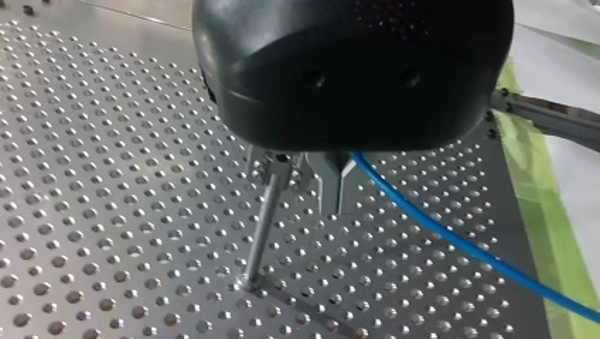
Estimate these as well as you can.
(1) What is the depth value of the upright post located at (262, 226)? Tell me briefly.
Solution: Somewhere near 24.5 cm.
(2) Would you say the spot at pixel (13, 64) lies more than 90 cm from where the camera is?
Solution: No
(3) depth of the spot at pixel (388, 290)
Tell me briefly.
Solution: The spot at pixel (388, 290) sits about 31.6 cm away.
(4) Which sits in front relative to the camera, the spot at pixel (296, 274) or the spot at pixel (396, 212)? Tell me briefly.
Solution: The spot at pixel (296, 274) is nearer.
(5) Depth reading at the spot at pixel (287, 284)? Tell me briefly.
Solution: Roughly 29.8 cm.
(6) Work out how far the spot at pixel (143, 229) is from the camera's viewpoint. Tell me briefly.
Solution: 30.8 cm from the camera.
